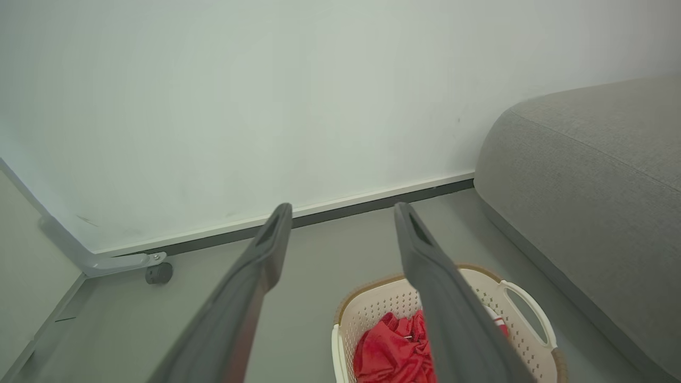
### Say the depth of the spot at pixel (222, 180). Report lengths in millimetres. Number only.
657

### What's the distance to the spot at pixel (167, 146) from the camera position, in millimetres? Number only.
580

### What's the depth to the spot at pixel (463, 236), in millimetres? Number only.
700

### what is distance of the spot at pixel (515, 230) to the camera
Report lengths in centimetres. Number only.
56.6

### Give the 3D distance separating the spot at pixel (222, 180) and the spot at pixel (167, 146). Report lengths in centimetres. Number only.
14.4

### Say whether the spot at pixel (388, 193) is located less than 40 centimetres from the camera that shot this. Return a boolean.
false

